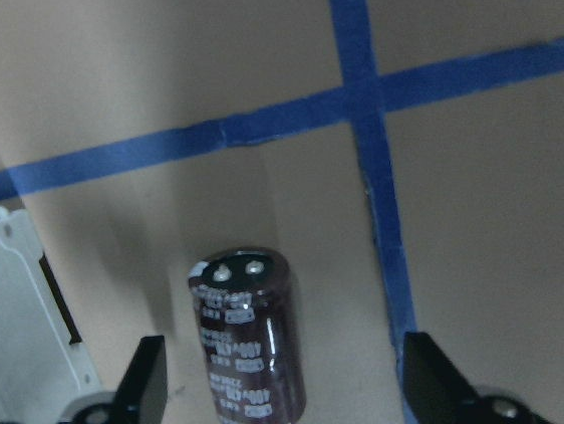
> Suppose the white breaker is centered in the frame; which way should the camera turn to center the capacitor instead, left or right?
Right.
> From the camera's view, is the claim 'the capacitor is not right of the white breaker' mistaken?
Yes.
